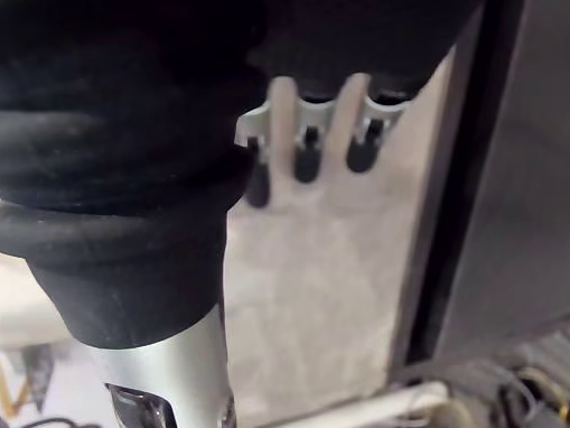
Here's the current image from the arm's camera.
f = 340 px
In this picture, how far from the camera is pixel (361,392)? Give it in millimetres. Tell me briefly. Pixel (361,392) lies at roughly 250 millimetres from the camera.
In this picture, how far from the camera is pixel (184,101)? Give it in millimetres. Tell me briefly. Pixel (184,101) lies at roughly 79 millimetres from the camera.
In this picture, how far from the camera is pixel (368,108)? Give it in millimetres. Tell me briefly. Pixel (368,108) lies at roughly 143 millimetres from the camera.
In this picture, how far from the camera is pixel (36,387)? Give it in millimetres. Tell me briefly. Pixel (36,387) lies at roughly 526 millimetres from the camera.
